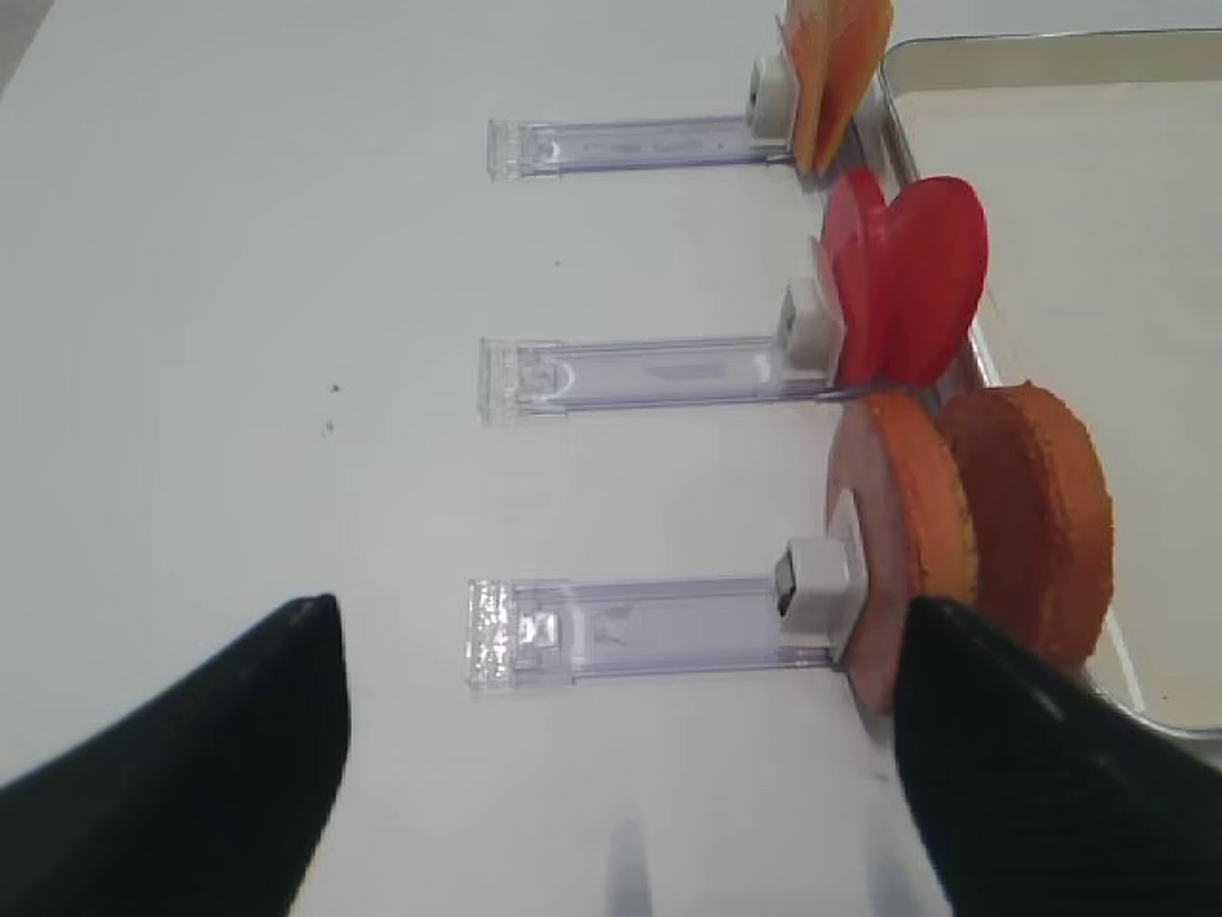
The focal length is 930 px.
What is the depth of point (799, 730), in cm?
30.8
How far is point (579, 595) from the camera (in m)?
0.338
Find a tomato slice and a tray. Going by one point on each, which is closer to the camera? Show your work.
Tomato slice: pixel (854, 237), depth ≈ 34.3 cm
Tray: pixel (1083, 138), depth ≈ 46.8 cm
Compare the depths: 34.3 < 46.8
Answer: tomato slice
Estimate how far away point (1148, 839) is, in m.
0.073
